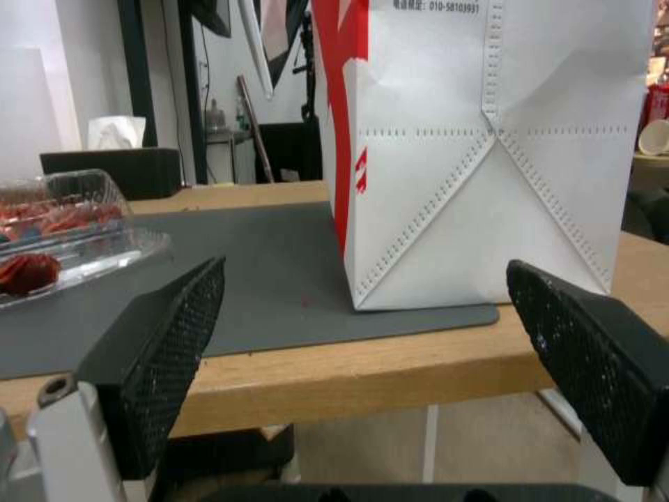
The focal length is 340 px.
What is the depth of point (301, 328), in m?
0.24
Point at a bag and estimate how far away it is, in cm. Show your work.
Position in the image: (473, 155)
Edge pixels: (351, 155), (632, 155)
Apparent span = 632 - 351 = 281 px
Real span: about 19.7 cm
Depth = focal length * real span / apparent span = 340 * 19.7 / 281 = 23.8 cm
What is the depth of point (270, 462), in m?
1.14
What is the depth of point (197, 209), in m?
0.61
